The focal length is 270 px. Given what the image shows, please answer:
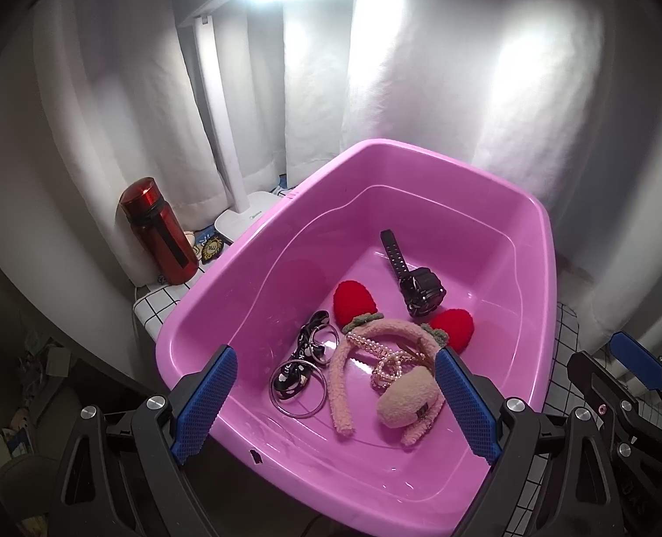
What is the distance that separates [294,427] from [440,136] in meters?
0.45

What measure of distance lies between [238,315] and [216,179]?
12.45 inches

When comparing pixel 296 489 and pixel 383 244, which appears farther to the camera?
pixel 383 244

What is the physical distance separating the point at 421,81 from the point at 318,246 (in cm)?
26.9

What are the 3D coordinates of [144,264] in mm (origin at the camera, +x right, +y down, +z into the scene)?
(-320, -9, 382)

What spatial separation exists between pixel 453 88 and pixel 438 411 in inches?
16.75

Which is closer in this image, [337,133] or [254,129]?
[254,129]

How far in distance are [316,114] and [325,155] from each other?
0.10m

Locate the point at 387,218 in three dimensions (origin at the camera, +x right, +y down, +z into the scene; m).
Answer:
(0.083, -0.075, 0.389)

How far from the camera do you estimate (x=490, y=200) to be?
284 mm

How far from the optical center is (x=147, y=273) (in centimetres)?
40.1

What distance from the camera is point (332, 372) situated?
298 millimetres

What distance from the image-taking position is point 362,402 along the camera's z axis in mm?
294

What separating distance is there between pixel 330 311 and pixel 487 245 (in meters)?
0.24

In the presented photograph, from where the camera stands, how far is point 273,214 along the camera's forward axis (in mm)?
228

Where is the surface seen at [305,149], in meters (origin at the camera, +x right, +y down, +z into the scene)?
(-0.050, -0.231, 0.485)

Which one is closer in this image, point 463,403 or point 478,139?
point 463,403

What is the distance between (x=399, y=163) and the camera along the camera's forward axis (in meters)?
0.33

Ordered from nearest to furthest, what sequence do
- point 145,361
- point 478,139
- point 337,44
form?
point 478,139 < point 337,44 < point 145,361

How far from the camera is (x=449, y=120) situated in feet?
1.07

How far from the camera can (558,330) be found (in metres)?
0.33

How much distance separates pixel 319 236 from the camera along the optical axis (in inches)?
11.94

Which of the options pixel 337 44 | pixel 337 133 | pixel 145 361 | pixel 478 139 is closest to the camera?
pixel 478 139
